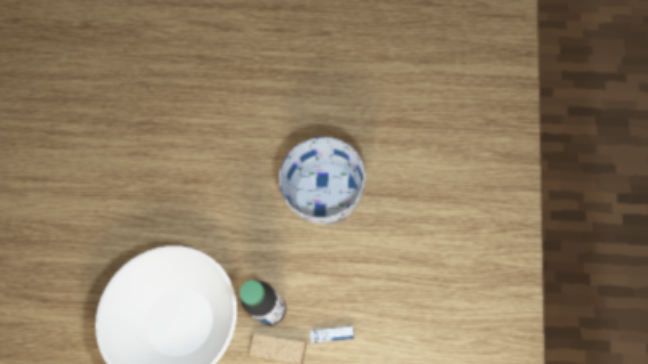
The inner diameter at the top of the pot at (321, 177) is 122 millimetres.
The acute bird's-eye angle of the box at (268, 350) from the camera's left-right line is 11 degrees.
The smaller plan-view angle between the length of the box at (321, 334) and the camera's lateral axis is 4 degrees.
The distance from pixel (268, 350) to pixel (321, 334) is 77 millimetres.
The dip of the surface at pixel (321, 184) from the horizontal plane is 0 degrees.
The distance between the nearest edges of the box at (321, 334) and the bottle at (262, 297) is 46 millimetres.
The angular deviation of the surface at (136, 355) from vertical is 39 degrees.
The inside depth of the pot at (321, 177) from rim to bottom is 79 millimetres.
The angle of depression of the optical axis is 71 degrees.
